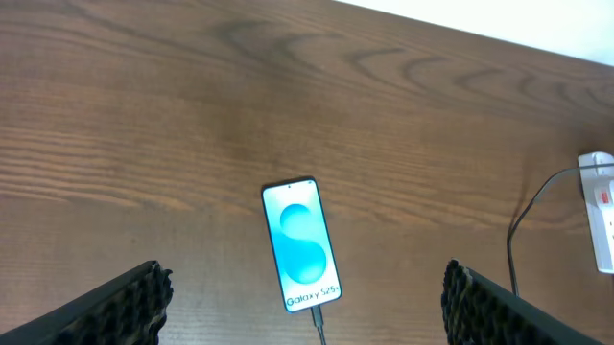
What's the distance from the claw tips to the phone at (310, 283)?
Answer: 311 mm
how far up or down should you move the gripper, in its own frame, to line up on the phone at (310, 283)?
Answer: down 222 mm
